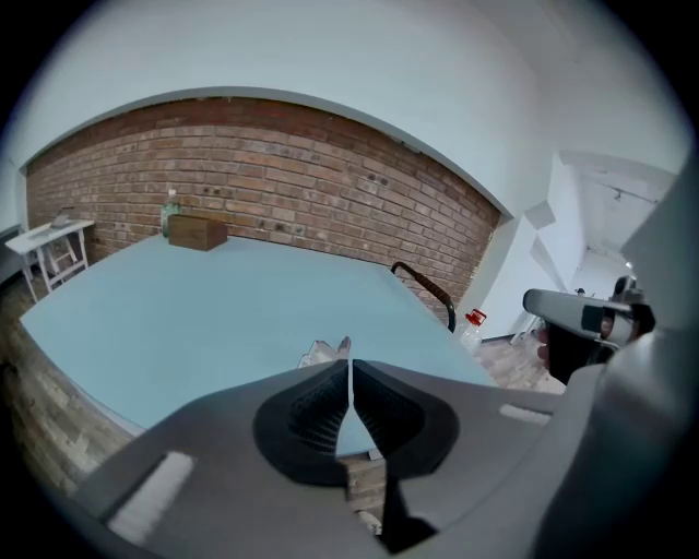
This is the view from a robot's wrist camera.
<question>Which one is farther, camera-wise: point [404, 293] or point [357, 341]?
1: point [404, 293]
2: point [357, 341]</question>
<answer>1</answer>
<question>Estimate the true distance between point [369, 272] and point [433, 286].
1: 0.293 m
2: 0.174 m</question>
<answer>1</answer>
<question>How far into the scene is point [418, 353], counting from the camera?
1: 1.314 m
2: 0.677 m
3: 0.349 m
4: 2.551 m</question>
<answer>3</answer>
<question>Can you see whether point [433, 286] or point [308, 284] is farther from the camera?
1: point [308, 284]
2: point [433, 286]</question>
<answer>2</answer>
